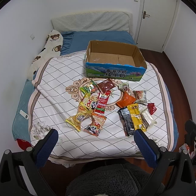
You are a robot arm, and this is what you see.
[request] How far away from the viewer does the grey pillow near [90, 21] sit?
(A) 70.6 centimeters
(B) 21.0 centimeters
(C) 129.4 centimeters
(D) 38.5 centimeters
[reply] (C)
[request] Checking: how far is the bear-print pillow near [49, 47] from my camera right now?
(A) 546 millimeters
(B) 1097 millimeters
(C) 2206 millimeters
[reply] (B)
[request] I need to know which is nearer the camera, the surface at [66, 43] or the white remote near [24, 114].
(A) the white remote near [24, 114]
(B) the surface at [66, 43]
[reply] (A)
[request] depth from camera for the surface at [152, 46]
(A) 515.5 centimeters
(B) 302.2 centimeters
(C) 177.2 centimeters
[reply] (C)
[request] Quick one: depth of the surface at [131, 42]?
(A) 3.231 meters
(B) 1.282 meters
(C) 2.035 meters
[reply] (B)
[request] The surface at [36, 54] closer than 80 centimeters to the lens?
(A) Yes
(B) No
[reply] (B)
